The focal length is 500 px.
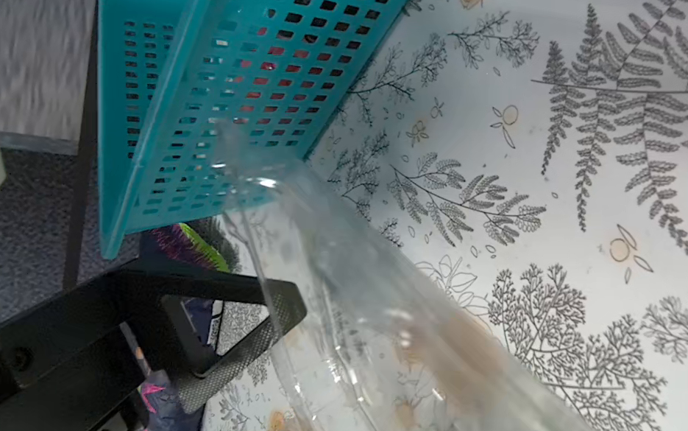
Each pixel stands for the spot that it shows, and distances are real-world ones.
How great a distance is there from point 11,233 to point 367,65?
489 millimetres

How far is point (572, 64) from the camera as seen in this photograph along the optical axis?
0.17 metres

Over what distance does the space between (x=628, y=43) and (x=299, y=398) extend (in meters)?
0.28

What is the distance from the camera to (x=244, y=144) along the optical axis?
321 millimetres

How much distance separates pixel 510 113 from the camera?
199 mm

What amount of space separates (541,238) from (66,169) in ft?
1.91

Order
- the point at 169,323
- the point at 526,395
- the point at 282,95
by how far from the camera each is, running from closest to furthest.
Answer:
1. the point at 526,395
2. the point at 169,323
3. the point at 282,95

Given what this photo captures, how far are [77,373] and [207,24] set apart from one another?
0.14m

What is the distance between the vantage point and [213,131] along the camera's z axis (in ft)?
0.98

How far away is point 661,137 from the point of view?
0.461 ft

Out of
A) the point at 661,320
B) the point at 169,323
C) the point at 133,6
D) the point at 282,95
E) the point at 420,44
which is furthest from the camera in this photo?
the point at 133,6

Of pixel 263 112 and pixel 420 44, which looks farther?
pixel 263 112

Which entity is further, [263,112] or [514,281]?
[263,112]

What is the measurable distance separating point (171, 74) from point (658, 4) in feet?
0.67

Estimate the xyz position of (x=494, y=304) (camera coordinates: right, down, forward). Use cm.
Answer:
(6.5, 3.6, 20.2)

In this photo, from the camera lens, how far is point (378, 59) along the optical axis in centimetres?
29.1

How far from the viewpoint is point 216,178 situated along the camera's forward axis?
1.132ft

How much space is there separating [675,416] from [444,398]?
4.29 inches

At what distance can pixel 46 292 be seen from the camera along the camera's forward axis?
0.65 meters

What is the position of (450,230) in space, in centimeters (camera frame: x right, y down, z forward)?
(5.2, 0.7, 22.9)

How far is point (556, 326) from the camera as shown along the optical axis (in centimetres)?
17.4

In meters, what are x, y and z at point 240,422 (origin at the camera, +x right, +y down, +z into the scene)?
(-0.078, 0.159, 0.446)

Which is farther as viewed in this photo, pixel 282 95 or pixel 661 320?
pixel 282 95
